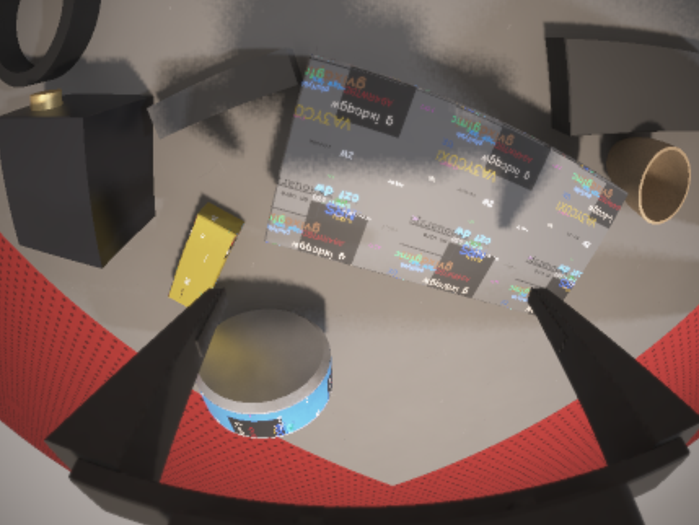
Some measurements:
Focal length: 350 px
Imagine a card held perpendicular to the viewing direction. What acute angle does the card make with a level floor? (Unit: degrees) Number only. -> 33
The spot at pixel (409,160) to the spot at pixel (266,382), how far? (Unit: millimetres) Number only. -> 133
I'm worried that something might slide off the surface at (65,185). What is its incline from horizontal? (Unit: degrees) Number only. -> 0
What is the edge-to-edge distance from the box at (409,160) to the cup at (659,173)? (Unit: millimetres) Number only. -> 15
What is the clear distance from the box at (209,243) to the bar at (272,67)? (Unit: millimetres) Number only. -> 46
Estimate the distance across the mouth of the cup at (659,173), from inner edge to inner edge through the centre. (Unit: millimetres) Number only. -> 42
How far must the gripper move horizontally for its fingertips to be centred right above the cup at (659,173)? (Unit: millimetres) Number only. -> 163
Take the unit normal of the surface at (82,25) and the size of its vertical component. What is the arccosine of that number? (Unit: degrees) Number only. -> 90
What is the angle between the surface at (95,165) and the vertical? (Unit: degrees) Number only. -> 1
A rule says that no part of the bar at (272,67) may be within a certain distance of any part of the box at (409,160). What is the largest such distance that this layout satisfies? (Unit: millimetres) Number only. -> 6
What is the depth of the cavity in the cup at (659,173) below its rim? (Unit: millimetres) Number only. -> 36
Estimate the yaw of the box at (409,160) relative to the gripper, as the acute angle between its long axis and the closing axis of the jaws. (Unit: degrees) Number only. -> 17
